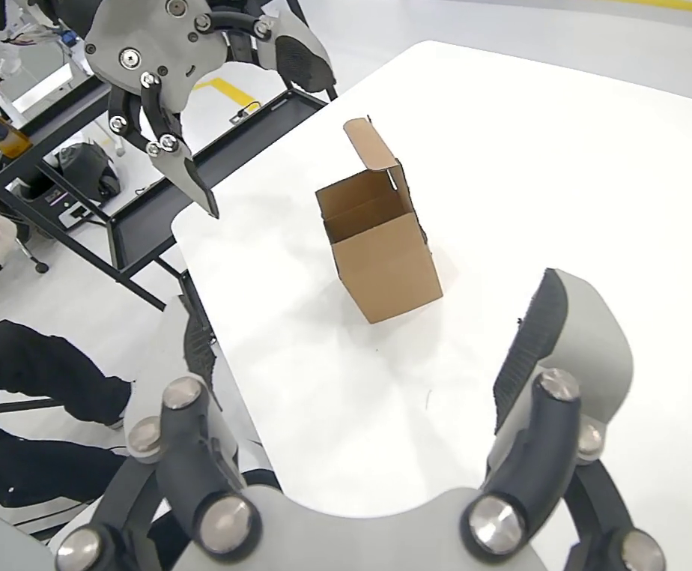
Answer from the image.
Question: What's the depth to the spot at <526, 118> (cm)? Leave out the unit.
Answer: 42.8

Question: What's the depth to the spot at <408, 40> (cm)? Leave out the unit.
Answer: 167.3

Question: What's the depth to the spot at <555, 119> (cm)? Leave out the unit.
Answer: 40.7

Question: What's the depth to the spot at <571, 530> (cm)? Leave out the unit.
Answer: 22.3

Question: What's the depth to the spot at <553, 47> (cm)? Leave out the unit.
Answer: 122.8

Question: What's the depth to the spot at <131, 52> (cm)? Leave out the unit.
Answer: 20.1

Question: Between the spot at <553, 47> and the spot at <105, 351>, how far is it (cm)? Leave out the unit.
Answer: 200.5

